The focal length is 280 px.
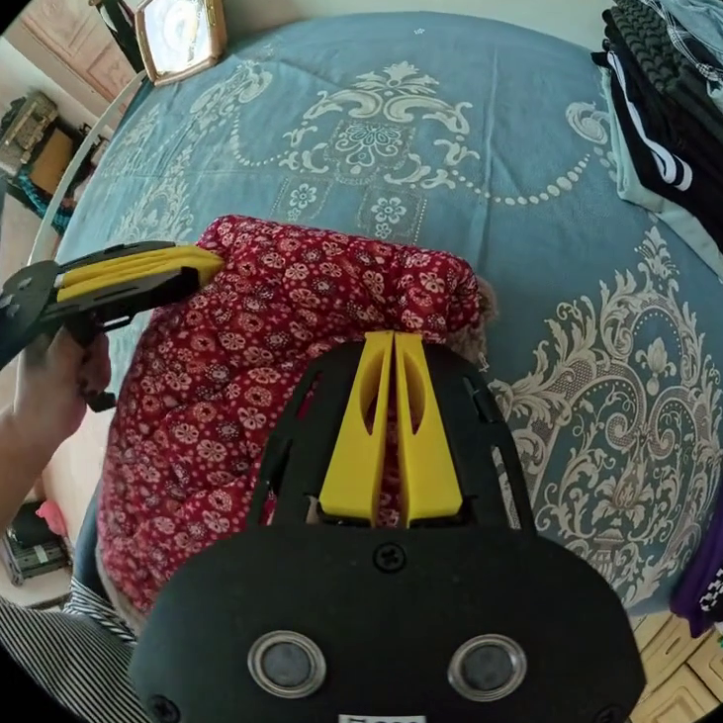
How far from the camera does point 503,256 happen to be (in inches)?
10.58

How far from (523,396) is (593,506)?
6.48 inches

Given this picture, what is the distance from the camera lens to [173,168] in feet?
1.438

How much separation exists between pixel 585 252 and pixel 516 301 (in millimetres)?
115

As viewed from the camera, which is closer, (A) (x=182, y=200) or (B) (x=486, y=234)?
(B) (x=486, y=234)

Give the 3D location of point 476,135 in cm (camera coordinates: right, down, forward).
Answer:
(15.4, -31.6, 28.5)

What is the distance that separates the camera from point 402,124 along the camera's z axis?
31.5cm

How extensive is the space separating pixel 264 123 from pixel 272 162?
4.99 inches

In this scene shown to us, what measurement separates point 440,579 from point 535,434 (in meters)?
0.264

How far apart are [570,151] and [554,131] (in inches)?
1.80

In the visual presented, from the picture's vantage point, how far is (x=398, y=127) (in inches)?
12.47

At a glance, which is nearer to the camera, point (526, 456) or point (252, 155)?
point (526, 456)

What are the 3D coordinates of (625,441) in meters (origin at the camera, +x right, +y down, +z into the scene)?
(0.293, 0.097, 0.214)

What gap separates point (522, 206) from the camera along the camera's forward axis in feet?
0.871

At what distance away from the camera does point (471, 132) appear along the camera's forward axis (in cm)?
28.7

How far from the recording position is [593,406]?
0.231 meters

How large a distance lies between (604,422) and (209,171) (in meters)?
0.718

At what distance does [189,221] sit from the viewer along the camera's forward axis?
40.0 cm

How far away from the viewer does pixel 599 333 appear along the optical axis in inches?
9.19

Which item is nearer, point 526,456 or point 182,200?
point 526,456

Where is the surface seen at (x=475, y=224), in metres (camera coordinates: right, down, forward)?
(0.130, -0.159, 0.279)
